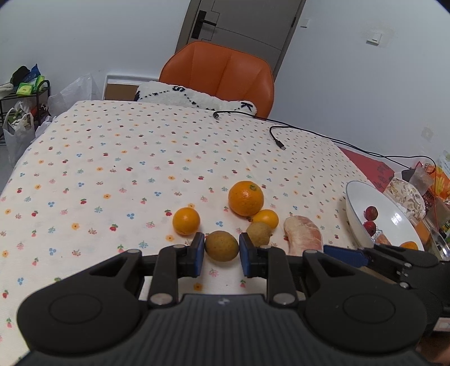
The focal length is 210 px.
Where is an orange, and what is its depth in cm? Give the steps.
Position in the image: (246, 197)
Edge pixels: (246, 180), (246, 216)
Apparent size = 216 − 180 = 36 px
True size ≈ 3.8 cm
Depth = focal length × true size / apparent size = 210 × 3.8 / 36 = 22.2 cm
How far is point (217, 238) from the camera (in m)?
0.156
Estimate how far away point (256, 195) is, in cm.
21.8
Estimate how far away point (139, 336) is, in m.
0.041
